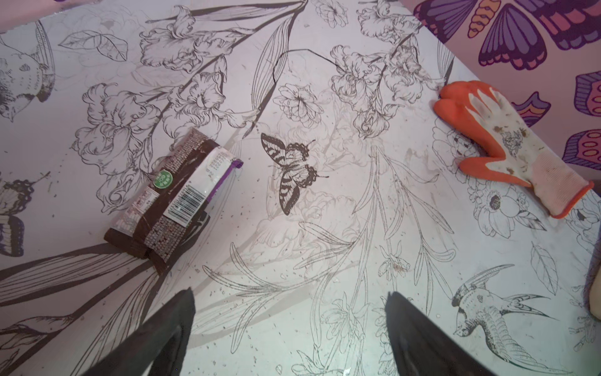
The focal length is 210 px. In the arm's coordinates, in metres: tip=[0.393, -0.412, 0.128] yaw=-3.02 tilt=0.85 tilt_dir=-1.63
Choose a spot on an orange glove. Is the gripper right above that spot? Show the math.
Orange glove: pixel (522, 162)
Where the gripper would land: (262, 287)
Gap right in the image ≈ 0.346 m
Gap up in the image ≈ 0.137 m
Image right, in the arm's axes = (cos(yaw), sin(yaw)) = (cos(-3.02), sin(-3.02)) = (-0.993, -0.121)
Image up, in the arm's axes = (-sin(yaw), cos(yaw)) = (0.121, -0.993)
Move = gap right * image right + gap up * image up = 0.346 * (-0.993, -0.121) + 0.137 * (0.121, -0.993) = (-0.327, -0.178) m
Goal = tip + move = (0.393, -0.412) + (-0.327, -0.178) = (0.066, -0.590) m
Length of the move = sqrt((-0.327)^2 + (-0.178)^2) = 0.372 m
Lined up (within 0.02 m)? 0.372 >= 0.02, so no
